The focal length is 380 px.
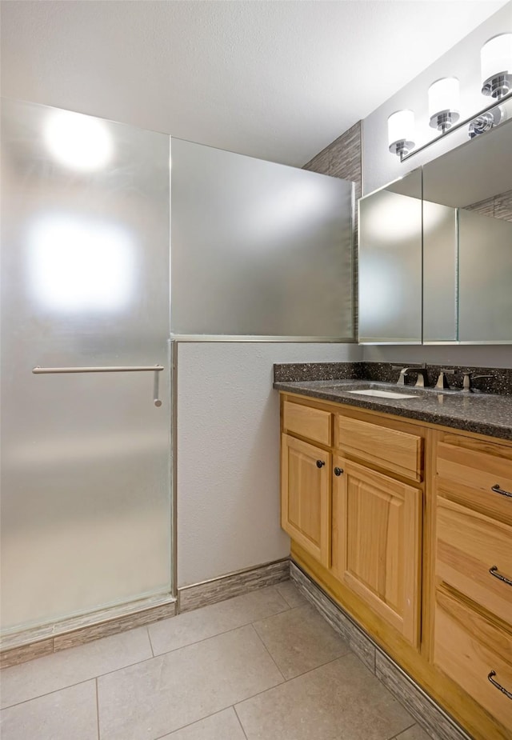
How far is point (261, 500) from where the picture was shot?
186 cm

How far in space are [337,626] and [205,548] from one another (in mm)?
637

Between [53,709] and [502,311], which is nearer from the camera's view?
[53,709]

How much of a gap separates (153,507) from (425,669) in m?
1.12

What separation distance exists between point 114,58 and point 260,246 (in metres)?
1.01

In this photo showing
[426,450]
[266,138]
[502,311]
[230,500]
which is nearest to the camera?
[426,450]

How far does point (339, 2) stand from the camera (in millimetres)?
1417

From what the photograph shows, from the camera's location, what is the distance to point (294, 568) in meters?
1.88

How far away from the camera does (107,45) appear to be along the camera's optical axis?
5.23 ft

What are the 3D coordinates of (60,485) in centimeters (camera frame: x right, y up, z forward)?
(-76, -45, 148)

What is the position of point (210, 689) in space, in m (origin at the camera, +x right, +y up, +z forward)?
(-0.15, -1.08, 1.29)

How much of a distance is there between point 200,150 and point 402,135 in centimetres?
95

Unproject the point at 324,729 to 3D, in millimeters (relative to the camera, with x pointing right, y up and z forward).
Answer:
(207, -1086, 1150)

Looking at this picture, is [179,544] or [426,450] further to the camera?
[179,544]

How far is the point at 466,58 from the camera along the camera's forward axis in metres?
1.56

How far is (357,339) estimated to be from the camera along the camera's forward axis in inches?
83.8

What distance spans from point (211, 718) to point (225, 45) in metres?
2.49

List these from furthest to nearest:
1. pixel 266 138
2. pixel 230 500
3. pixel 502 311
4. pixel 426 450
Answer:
pixel 266 138, pixel 230 500, pixel 502 311, pixel 426 450

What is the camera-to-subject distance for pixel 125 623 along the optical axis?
5.14 ft

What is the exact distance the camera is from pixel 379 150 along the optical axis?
6.56 feet

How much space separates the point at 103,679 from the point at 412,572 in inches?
44.4

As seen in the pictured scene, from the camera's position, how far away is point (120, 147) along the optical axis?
154 cm

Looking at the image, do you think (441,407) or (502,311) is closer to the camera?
(441,407)
